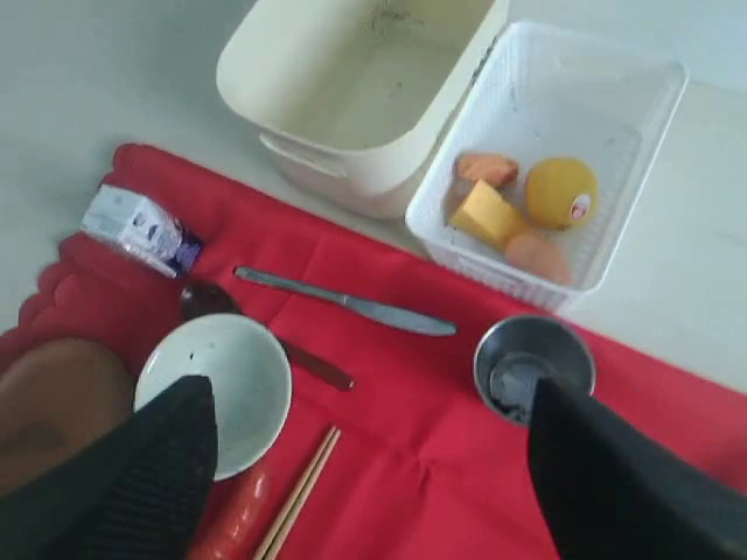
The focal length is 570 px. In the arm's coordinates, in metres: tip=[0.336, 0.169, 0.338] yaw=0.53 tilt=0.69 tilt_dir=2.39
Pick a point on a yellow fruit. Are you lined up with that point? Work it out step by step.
Yellow fruit: pixel (562, 191)
Going straight down, the gripper lands at: (460, 431)
Gap right in the image ≈ 0.086 m
Gap up in the image ≈ 0.180 m
Image right, in the arm's axes = (cos(yaw), sin(yaw)) = (cos(0.53), sin(0.53)) = (0.863, 0.506)
Image up, in the arm's axes = (-sin(yaw), cos(yaw)) = (-0.506, 0.863)
Move = gap right × image right + gap up × image up = 0.086 × (0.863, 0.506) + 0.180 × (-0.506, 0.863) = (-0.017, 0.199) m
Goal = tip + move = (0.336, 0.169) + (-0.017, 0.199) = (0.319, 0.368) m
Distance to move = √((-0.017)² + 0.199²) = 0.200 m
Lined up (within 0.02 m)? 0.200 ≥ 0.02, so no
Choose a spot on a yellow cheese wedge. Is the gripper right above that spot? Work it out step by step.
Yellow cheese wedge: pixel (483, 216)
Going straight down, the gripper lands at: (460, 431)
Gap right in the image ≈ 0.025 m
Gap up in the image ≈ 0.170 m
Image right, in the arm's axes = (cos(yaw), sin(yaw)) = (cos(0.53), sin(0.53)) = (0.863, 0.506)
Image up, in the arm's axes = (-sin(yaw), cos(yaw)) = (-0.506, 0.863)
Move = gap right × image right + gap up × image up = 0.025 × (0.863, 0.506) + 0.170 × (-0.506, 0.863) = (-0.064, 0.159) m
Goal = tip + move = (0.336, 0.169) + (-0.064, 0.159) = (0.272, 0.328) m
Distance to move = √((-0.064)² + 0.159²) = 0.171 m
Lined up (within 0.02 m)? 0.171 ≥ 0.02, so no
